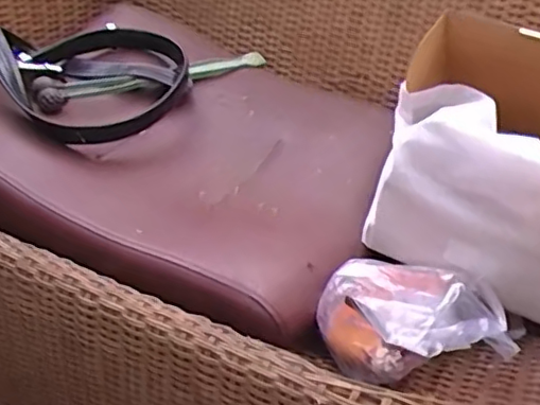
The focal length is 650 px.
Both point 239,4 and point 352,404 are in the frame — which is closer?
point 352,404

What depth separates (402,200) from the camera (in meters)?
0.748

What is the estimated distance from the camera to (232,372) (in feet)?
2.072

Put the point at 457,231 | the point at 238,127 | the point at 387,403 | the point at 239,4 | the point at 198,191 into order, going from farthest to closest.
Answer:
the point at 239,4
the point at 238,127
the point at 198,191
the point at 457,231
the point at 387,403

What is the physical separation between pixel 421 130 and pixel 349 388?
11.65 inches

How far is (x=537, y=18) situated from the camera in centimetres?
89.6

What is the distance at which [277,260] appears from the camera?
75.4 centimetres

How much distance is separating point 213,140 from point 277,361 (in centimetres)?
40.3

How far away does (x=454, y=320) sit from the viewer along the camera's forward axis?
631 mm

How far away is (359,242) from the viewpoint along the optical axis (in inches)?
31.85

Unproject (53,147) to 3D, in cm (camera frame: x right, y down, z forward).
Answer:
(-28.2, -7.1, 86.0)

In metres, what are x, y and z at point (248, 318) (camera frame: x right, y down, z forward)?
(-0.022, 0.123, 0.692)

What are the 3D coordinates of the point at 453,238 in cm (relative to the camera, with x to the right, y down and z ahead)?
(21.0, 4.1, 74.7)

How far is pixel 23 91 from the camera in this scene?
2.866 ft

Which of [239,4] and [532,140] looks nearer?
[532,140]

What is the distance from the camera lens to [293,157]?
91.3cm

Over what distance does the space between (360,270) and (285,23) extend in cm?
50.5

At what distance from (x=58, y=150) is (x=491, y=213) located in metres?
0.543

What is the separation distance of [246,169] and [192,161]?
0.083m

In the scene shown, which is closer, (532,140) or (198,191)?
(532,140)

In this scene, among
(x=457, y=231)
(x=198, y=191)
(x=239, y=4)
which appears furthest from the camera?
(x=239, y=4)

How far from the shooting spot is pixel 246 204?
2.668 feet

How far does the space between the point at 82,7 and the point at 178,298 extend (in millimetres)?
558
